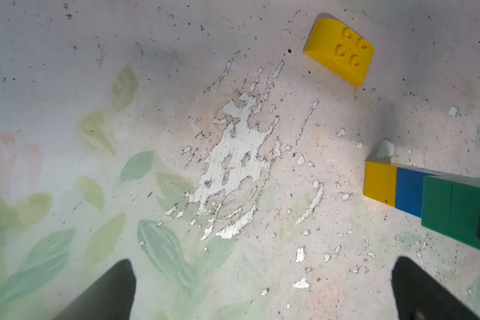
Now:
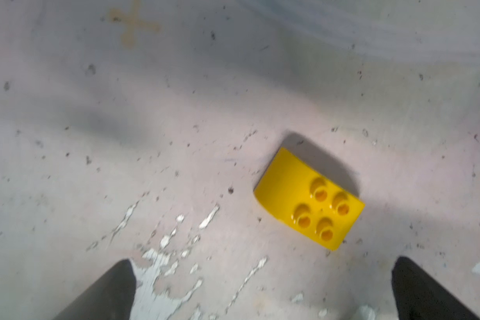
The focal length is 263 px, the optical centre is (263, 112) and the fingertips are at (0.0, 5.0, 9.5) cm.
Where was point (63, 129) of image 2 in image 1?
[186, 7]
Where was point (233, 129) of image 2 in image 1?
[286, 8]
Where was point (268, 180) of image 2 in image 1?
[313, 37]
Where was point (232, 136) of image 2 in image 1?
[286, 13]
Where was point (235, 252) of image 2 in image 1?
[297, 96]
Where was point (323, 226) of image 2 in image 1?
[353, 57]
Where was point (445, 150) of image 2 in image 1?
[413, 25]
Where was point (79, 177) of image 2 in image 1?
[196, 39]
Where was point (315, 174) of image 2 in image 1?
[343, 25]
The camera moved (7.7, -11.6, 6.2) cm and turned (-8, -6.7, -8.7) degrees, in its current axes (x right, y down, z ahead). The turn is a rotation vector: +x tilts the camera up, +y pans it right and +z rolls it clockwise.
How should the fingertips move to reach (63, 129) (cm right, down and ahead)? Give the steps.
Same point in image 1: (186, 7)
Lens distortion: small
Corrected for the turn = (186, 7) rotated by (8, 6.7, 8.7) degrees = (234, -44)
Shift in y = -44 - 129 = -173 px
Pixels from centre = -44 - 112 = -156 px
Depth = (focal length * move down - pixels from centre * move ahead) / shift = (263 * (-11.6) - (-156) * 6.2) / (-173) = (-3050.8 - (-967.2)) / (-173) = -2083.6 / (-173) = 12.0 cm
Right of the camera = (x - centre x) * depth / focal length = (63 - 263) * 12.0 / 263 = -9.1 cm
Down from the camera = (y - centre y) * depth / focal length = (129 - 112) * 12.0 / 263 = 0.8 cm
From the fingertips = (right, down, depth) - fingertips = (-9.1, 0.8, 12.0) - (0.0, 5.0, 9.5) = (-9.1, -4.2, 2.5) cm
Is that point where the fingertips would close? no
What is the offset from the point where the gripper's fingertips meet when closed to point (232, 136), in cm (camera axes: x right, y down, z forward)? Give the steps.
Same point in image 1: (286, 13)
Lens distortion: small, but non-square pixels can throw off triangulation
Depth ~ 14.6 cm
Right of the camera = (x - centre x) * depth / focal length = (232 - 263) * 14.6 / 263 = -1.7 cm
Down from the camera = (y - centre y) * depth / focal length = (136 - 112) * 14.6 / 263 = 1.3 cm
From the fingertips = (right, down, depth) - fingertips = (-1.7, 1.3, 14.6) - (0.0, 5.0, 9.5) = (-1.7, -3.7, 5.1) cm
Is that point where the fingertips would close? no
